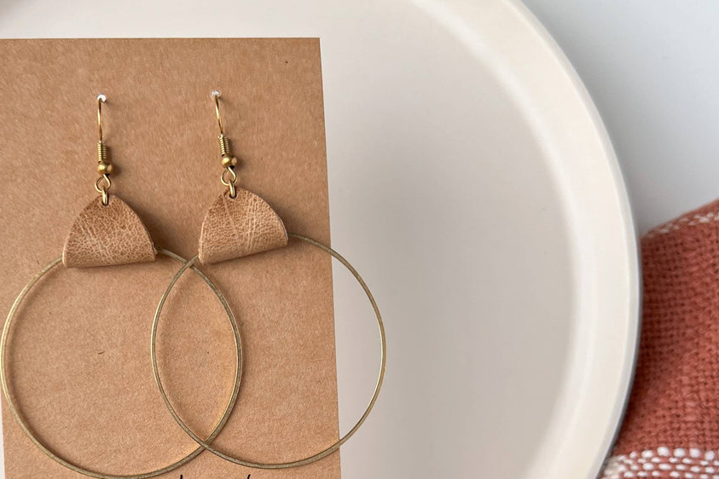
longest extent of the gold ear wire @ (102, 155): 2 cm.
